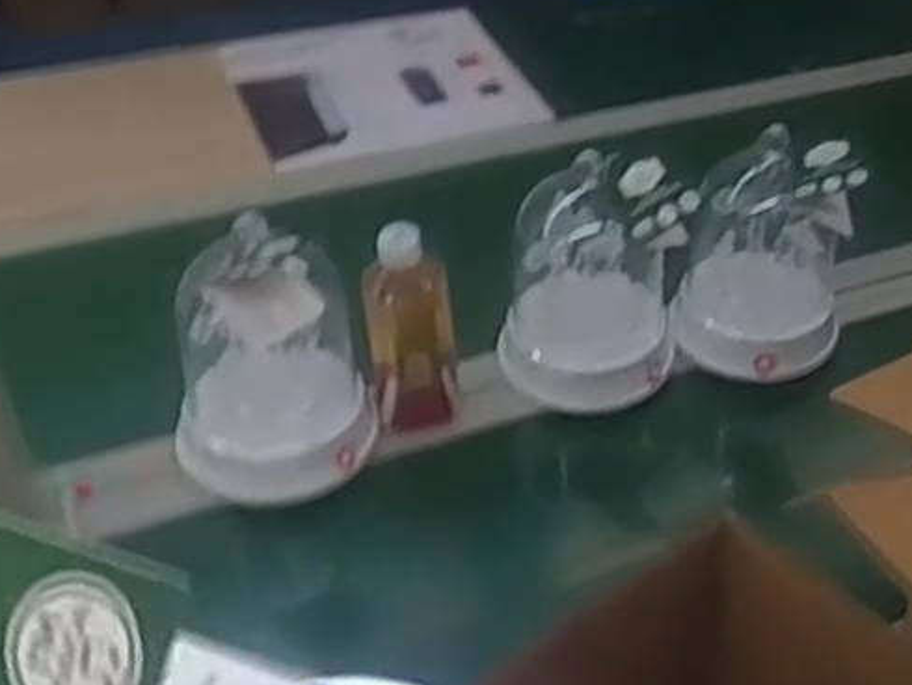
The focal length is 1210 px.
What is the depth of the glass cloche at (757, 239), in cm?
103.9
